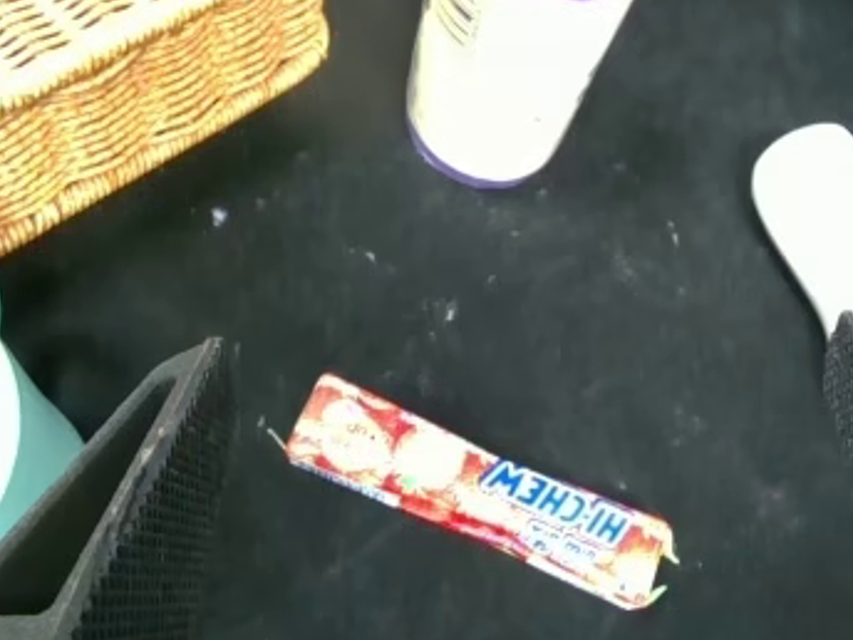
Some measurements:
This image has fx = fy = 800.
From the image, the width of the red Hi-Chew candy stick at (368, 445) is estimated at 27 mm.
